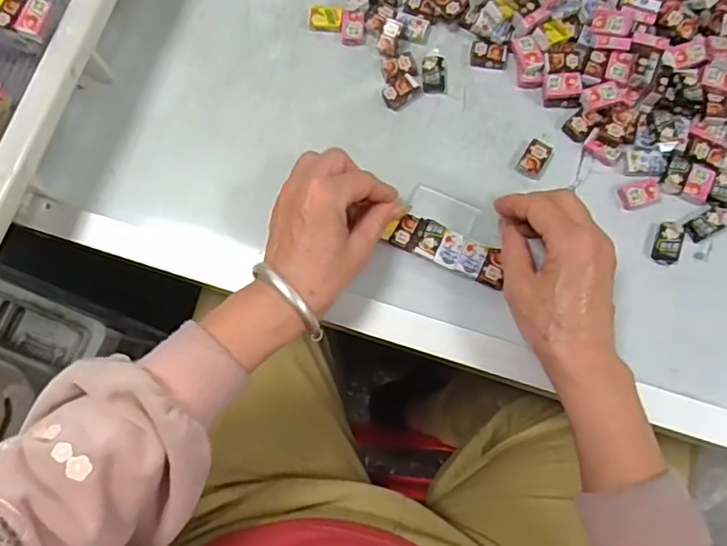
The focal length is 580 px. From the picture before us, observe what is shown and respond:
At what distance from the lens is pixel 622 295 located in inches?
16.38

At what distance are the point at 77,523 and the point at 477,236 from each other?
0.972 ft

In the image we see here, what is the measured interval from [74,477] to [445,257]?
26.0 cm

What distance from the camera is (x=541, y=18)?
429mm

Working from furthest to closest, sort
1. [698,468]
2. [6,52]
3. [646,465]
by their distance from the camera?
[698,468] → [6,52] → [646,465]

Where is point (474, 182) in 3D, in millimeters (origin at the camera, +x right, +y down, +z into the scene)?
(82, -67, 430)

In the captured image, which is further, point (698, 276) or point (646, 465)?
point (698, 276)

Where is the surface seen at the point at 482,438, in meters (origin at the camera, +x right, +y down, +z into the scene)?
(0.113, 0.158, 0.555)

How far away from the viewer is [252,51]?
17.98 inches

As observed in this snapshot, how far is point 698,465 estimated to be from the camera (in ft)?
1.607

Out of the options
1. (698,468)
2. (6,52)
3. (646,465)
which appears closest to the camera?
(646,465)

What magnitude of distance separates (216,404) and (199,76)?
26.2cm

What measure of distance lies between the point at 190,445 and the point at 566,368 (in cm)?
21.5

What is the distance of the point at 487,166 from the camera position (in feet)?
1.416

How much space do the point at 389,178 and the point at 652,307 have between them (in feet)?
0.685

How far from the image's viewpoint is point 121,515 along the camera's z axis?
29.6 centimetres

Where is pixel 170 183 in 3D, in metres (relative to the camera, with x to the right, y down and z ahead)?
(-0.144, -0.066, 0.433)

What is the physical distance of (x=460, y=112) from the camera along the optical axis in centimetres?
44.2

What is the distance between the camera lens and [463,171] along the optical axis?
432 millimetres

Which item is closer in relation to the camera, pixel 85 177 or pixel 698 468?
pixel 85 177

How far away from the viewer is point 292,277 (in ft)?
1.146

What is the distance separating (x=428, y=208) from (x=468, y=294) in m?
0.069
